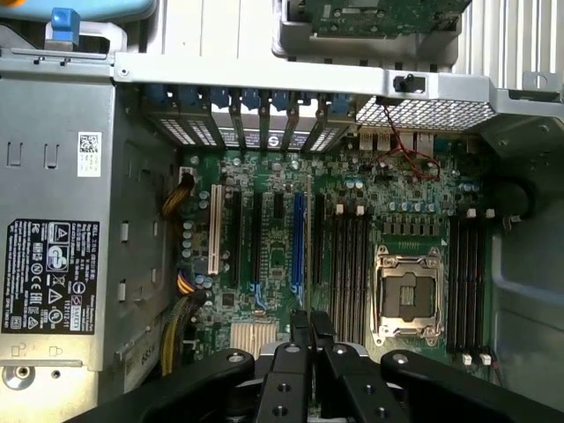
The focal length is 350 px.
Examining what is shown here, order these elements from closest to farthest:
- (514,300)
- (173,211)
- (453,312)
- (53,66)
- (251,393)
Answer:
(251,393)
(53,66)
(173,211)
(514,300)
(453,312)

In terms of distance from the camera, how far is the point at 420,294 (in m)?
0.36

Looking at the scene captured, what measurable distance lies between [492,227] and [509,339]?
0.11 metres

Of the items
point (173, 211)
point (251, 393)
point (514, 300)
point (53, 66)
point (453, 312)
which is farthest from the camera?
point (453, 312)

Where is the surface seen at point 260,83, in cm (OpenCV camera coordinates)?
(-1.2, -7.6, 20.0)

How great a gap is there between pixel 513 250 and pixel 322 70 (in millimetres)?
276

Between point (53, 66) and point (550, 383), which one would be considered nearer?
point (53, 66)

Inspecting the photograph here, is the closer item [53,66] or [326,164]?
[53,66]

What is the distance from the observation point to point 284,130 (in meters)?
0.28

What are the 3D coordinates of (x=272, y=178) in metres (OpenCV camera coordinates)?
(-0.009, -0.038, 0.354)

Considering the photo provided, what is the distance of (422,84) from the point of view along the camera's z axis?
208mm

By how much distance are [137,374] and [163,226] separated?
0.401ft

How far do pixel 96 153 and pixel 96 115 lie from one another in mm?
22

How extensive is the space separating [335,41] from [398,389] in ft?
1.18

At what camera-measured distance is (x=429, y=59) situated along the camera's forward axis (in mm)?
380

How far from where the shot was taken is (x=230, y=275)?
0.35 metres

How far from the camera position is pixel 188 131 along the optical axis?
0.29 m

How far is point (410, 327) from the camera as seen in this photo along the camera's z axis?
35.7cm

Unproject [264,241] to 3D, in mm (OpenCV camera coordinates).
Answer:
(-17, 26, 352)

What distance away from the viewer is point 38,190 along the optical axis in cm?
19.4

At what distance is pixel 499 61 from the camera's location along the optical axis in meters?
0.39

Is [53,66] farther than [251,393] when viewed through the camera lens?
Yes

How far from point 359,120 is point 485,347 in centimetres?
26.7
